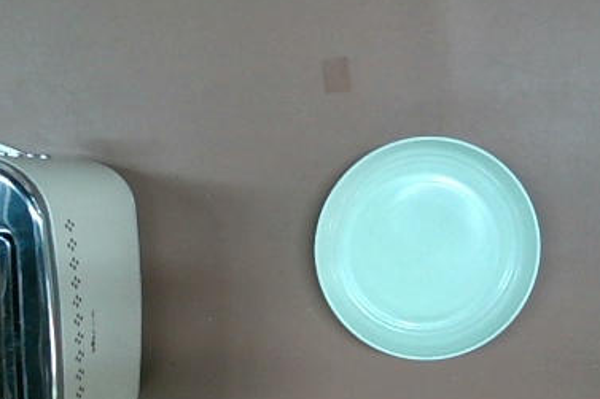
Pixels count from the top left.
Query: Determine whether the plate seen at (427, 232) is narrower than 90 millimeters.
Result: No.
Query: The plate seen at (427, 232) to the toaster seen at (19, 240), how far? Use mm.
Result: Approx. 326 millimeters.
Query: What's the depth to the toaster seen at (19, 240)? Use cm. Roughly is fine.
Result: Approx. 38 centimeters.
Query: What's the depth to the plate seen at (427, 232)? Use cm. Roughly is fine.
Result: Approx. 56 centimeters.
